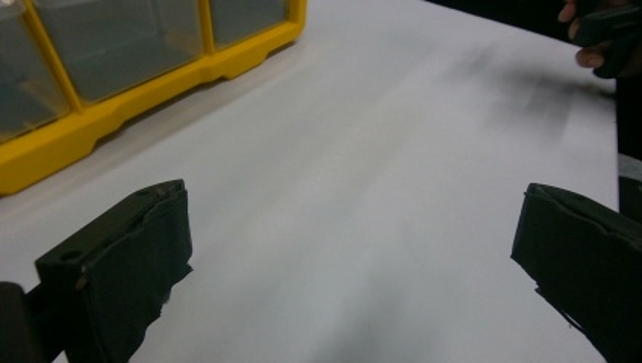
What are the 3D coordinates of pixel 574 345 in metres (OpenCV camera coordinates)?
(0.135, 0.088, 0.174)

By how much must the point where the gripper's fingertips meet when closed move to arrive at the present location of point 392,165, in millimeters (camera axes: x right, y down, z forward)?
(47, -20, 145)

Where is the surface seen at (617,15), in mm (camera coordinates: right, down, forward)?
(234, -131, 259)

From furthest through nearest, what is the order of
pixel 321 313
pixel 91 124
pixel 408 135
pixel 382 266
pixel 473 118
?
pixel 473 118 > pixel 408 135 > pixel 91 124 > pixel 382 266 > pixel 321 313

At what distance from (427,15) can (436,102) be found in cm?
25.6

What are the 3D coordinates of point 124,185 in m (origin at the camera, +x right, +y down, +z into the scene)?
(-0.129, 0.002, 0.215)

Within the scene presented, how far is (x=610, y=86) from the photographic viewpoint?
39.8cm

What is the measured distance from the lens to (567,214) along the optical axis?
0.239 feet

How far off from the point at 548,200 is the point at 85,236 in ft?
0.327

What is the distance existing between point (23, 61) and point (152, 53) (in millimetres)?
81

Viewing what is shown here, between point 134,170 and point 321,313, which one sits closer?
point 321,313

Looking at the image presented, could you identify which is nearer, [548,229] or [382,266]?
[548,229]

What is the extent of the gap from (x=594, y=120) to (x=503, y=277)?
0.837ft

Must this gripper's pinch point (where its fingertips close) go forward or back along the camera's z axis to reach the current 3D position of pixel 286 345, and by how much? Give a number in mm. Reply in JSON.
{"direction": "forward", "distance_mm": 45}

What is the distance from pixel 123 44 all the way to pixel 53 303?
227 mm

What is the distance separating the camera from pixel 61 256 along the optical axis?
55 millimetres

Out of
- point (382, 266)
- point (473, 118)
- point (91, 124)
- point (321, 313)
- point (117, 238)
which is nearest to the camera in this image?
point (117, 238)

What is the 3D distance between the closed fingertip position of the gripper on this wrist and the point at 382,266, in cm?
9.6

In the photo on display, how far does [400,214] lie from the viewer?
0.737 ft

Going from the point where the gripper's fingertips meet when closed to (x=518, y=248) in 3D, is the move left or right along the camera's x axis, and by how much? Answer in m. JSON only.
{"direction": "right", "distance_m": 0.043}

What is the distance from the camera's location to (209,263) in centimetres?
18.4

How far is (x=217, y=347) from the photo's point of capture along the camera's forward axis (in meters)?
0.155

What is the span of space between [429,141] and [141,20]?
0.240 metres

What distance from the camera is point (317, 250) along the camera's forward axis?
0.648 ft

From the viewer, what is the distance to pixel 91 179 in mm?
215

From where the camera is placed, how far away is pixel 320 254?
19.6cm
